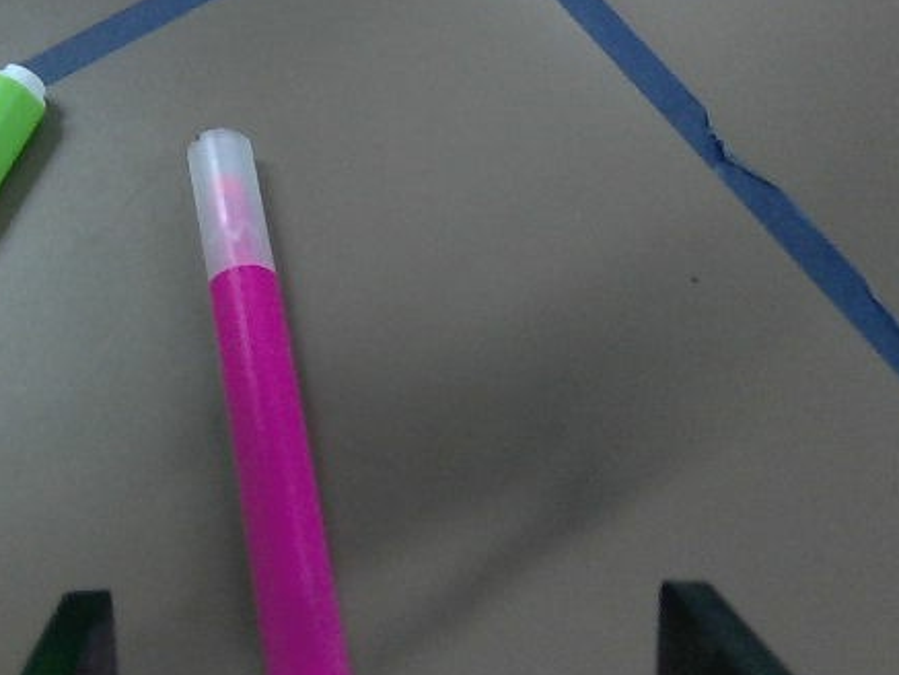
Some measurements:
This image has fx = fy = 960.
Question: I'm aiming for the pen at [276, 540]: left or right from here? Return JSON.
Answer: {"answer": "left"}

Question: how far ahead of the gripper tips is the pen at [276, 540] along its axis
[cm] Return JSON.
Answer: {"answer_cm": 3.2}

